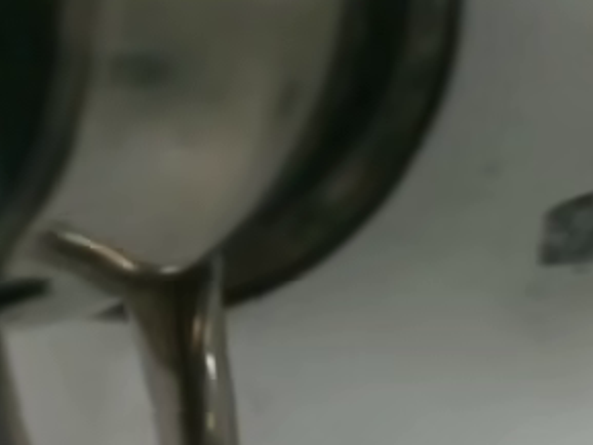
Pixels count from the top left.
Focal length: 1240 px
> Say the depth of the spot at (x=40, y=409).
7.4in.
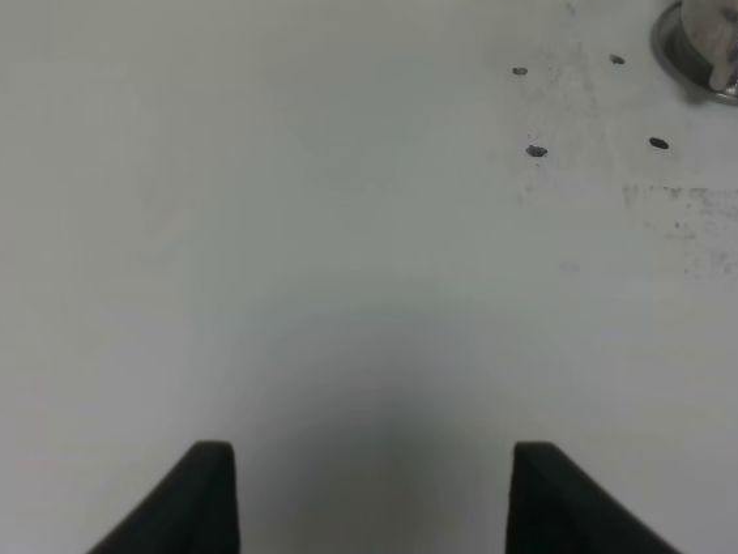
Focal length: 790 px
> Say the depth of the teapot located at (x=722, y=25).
17.8in.
